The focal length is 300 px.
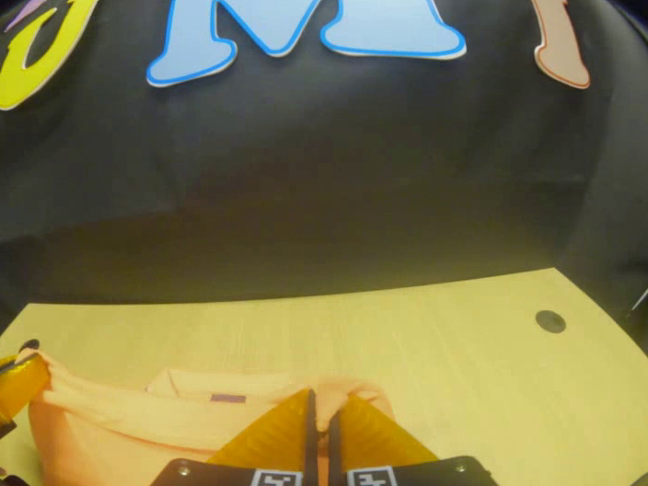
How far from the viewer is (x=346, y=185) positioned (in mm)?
338

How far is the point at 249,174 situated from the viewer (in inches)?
12.57

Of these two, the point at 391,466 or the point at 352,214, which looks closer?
the point at 391,466

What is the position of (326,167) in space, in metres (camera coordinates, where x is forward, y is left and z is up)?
(0.323, -0.003, 0.096)

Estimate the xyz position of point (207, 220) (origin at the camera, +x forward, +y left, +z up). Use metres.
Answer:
(0.345, 0.144, 0.034)

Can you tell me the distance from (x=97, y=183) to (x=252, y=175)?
22.2 centimetres

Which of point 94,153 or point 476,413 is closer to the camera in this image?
point 476,413

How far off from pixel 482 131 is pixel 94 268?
599mm

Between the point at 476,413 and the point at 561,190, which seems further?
the point at 561,190

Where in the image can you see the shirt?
(117, 444)

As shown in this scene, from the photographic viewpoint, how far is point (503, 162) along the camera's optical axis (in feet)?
1.086

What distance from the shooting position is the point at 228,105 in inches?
10.82

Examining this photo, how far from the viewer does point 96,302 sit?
39.6 cm

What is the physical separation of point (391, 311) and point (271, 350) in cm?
17.3

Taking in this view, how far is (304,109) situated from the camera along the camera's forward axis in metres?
0.284

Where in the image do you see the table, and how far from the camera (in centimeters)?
(512, 406), 22.0 centimeters

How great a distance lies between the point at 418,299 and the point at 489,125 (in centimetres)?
29.6

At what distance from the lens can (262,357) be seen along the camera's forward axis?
31.9cm

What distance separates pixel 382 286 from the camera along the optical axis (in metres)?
0.435

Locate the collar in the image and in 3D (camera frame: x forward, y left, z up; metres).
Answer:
(227, 385), at (0.271, 0.105, -0.173)
